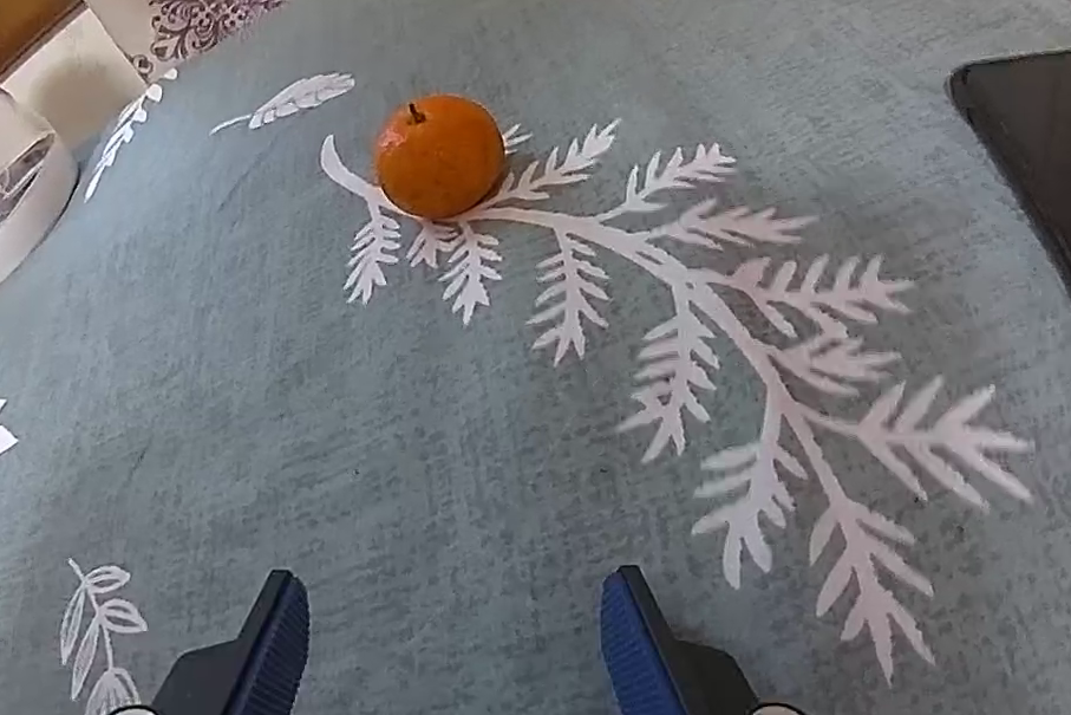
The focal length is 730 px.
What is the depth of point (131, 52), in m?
0.517
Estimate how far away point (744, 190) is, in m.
0.171
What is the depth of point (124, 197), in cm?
37.9
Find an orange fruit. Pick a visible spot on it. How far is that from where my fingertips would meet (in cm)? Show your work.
Where the fingertips would meet: pixel (461, 598), depth ≈ 12.9 cm
Orange fruit: pixel (437, 150), depth ≈ 20.4 cm
Ahead = object depth - fingertip depth = 20.4 - 12.9 = 7.5 cm
Right of the fingertips ≈ -0.6 cm
Down from the fingertips ≈ -10.9 cm
Total distance = √(ahead² + right² + down²) = √(7.5² + (-0.6)² + (-10.9)²) = 13.2 cm
